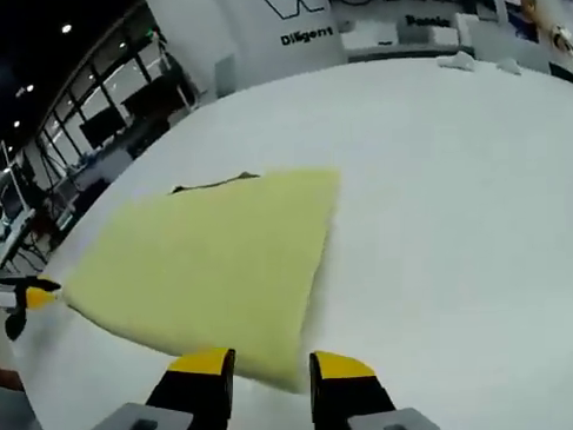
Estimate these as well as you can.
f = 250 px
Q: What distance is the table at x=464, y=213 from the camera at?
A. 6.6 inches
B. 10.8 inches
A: A.
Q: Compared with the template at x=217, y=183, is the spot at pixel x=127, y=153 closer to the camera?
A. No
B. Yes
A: A.
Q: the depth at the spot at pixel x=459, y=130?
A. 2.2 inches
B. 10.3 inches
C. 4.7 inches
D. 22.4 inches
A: B.
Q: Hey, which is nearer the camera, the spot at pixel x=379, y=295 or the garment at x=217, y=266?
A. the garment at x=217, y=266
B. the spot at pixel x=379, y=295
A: B.
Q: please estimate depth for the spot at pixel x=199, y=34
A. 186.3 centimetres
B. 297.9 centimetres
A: A.
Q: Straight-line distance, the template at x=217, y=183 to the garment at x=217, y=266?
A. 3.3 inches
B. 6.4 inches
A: B.
